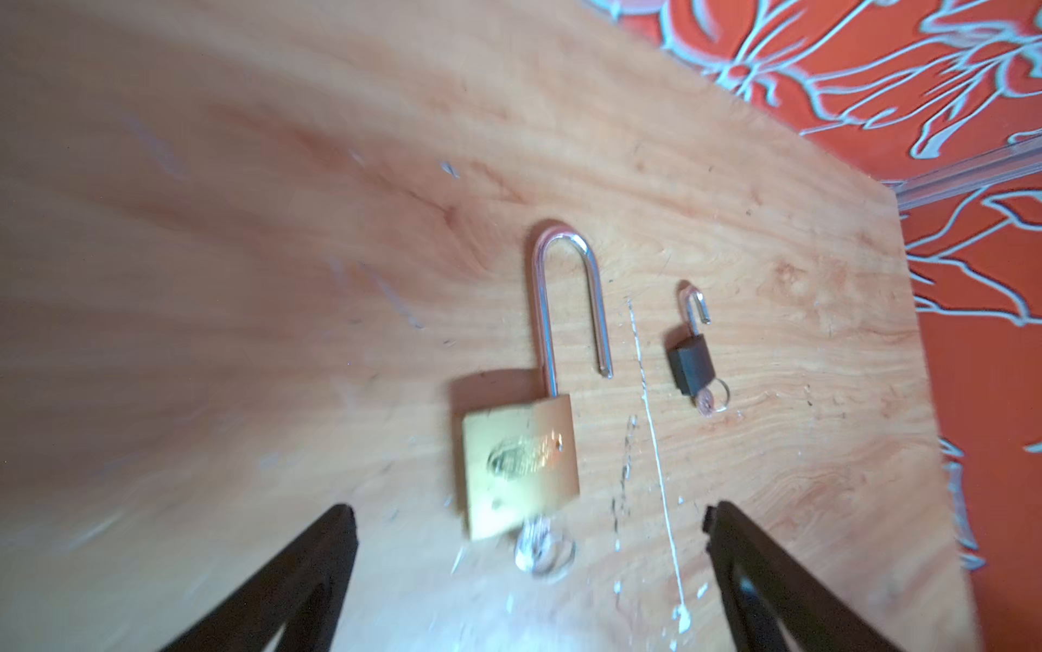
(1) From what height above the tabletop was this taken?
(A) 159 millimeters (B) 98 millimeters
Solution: A
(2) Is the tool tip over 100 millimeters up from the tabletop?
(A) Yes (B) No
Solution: B
